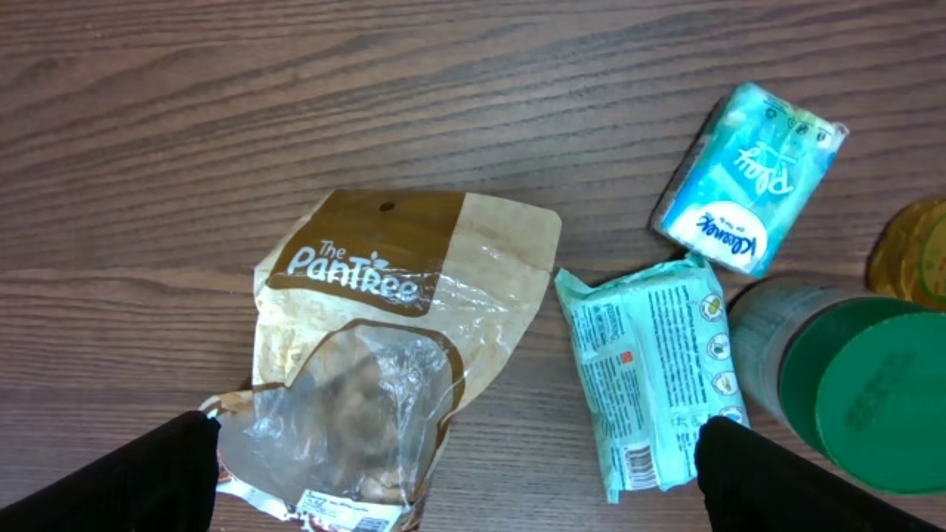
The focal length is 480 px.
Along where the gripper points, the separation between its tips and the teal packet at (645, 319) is 119 mm.
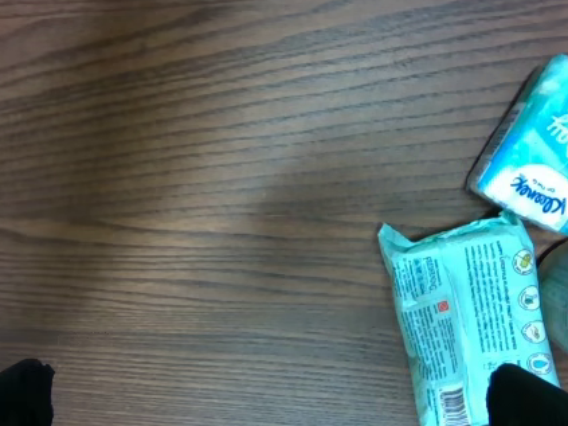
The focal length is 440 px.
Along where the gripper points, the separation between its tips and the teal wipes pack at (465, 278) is 118 mm.
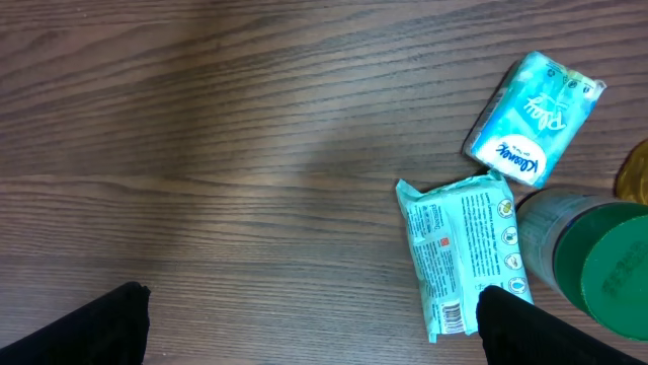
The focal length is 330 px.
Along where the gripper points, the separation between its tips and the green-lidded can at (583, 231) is 72 mm.
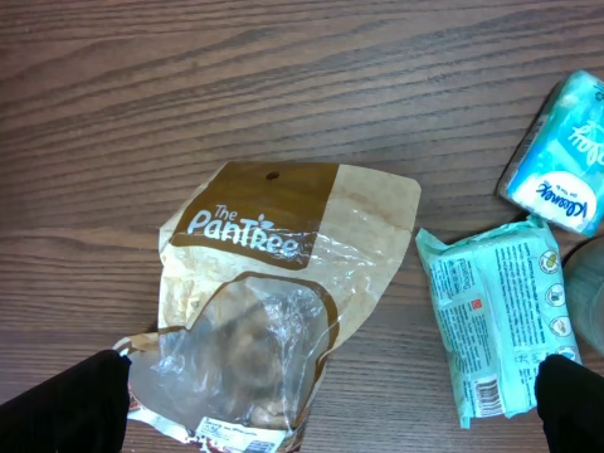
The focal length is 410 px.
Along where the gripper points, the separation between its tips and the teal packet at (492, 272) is 119 mm.
